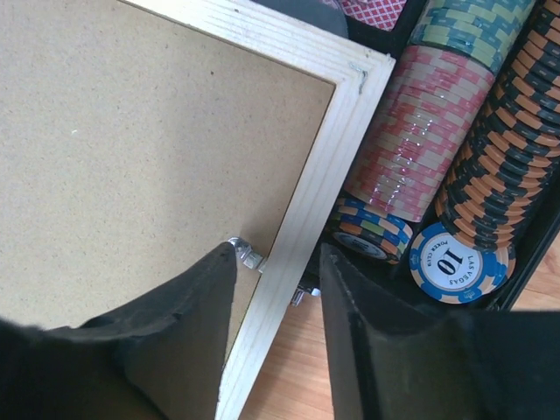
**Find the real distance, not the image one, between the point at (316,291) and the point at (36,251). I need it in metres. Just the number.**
0.135

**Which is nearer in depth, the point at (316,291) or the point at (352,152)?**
point at (352,152)

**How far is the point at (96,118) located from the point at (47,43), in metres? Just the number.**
0.034

